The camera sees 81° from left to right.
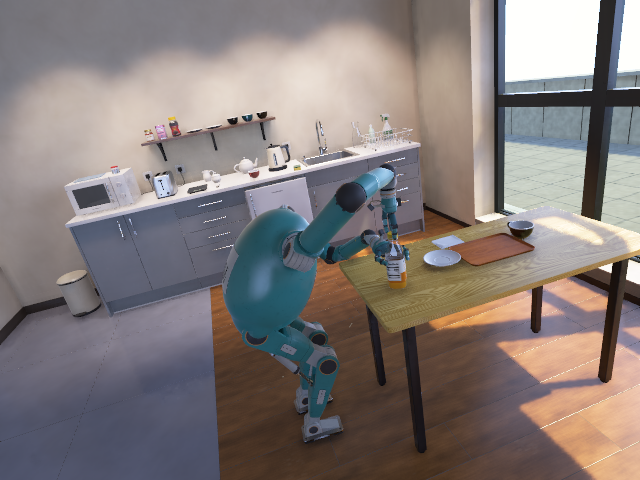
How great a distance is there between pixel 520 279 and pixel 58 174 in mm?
3770

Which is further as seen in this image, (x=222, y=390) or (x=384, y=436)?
(x=222, y=390)

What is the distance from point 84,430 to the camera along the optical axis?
7.088 feet

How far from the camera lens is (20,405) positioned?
2.47 metres

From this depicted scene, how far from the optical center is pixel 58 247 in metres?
3.61

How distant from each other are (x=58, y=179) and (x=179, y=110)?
4.119 feet

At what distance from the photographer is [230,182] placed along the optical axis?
3.38 metres

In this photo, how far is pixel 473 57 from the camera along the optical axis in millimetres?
3110

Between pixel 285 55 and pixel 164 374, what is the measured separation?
2.92m

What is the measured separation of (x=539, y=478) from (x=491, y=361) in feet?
2.20

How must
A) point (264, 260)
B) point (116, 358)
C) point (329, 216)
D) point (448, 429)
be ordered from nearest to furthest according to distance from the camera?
point (329, 216)
point (264, 260)
point (448, 429)
point (116, 358)

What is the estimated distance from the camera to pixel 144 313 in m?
3.33

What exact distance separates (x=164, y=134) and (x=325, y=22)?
5.975 feet

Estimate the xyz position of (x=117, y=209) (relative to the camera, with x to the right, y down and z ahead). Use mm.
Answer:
(-1698, -256, 3169)

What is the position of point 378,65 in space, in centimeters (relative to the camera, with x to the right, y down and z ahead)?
(58.8, -175.4, 379.9)

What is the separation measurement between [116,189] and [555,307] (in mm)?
3400

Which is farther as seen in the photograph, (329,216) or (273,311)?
(273,311)

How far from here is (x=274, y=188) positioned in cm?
331.5

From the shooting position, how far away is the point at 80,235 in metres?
3.08

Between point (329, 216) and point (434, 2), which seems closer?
point (329, 216)

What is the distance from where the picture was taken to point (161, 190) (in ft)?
10.56

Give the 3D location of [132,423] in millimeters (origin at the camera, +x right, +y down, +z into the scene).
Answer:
(-1064, 1041, 2145)

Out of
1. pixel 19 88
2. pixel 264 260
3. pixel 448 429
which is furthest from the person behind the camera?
pixel 19 88
